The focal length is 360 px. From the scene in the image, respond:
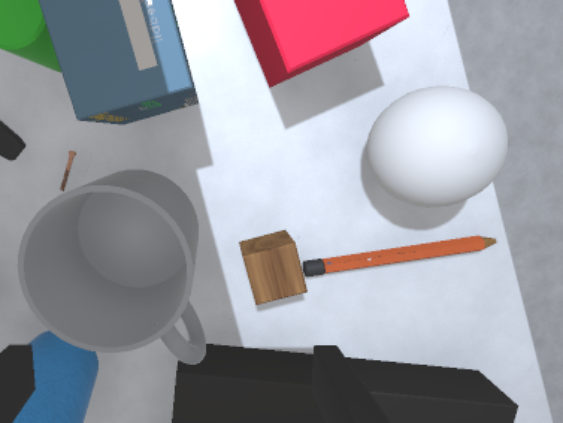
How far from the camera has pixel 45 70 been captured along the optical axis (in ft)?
0.67

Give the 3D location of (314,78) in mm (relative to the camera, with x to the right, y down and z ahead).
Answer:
(18, -84, 238)

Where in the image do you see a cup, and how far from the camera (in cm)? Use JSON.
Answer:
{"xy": [50, 408], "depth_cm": 17.3}

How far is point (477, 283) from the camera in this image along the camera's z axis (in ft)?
0.95

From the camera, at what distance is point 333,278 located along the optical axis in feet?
0.88

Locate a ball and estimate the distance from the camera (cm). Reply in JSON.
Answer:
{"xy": [436, 147], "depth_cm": 19.4}

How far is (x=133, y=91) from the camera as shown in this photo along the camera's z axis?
141mm

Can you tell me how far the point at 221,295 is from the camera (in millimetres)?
256

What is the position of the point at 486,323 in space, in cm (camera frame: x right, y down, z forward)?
(13.9, 7.9, 29.8)

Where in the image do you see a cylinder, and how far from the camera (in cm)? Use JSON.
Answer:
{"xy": [9, 12], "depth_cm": 13.7}

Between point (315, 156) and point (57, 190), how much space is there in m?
0.17

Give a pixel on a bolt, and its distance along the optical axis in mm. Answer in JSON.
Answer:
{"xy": [67, 169], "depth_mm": 214}

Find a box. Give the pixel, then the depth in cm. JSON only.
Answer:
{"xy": [111, 23], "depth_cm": 13.4}

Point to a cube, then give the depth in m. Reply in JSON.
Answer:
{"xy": [272, 266], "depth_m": 0.224}

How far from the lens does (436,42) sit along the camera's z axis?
248mm

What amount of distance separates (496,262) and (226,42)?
23.6 cm

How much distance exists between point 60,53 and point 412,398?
0.908ft

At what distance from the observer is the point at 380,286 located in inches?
10.89

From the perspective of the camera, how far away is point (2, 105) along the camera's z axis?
7.92 inches
